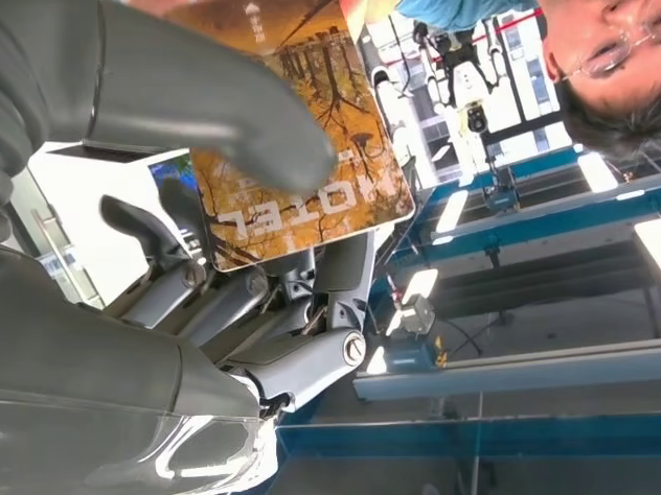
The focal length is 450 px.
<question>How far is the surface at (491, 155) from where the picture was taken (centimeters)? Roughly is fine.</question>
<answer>505 centimeters</answer>
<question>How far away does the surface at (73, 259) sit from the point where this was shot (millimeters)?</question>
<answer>3090 millimeters</answer>
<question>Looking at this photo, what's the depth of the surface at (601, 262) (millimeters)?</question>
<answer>3280 millimeters</answer>
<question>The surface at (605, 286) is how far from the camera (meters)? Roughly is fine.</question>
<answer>3.19 meters</answer>
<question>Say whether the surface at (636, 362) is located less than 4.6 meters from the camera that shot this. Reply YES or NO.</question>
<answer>YES</answer>
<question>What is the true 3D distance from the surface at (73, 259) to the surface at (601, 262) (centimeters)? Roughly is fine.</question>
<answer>376 centimeters</answer>
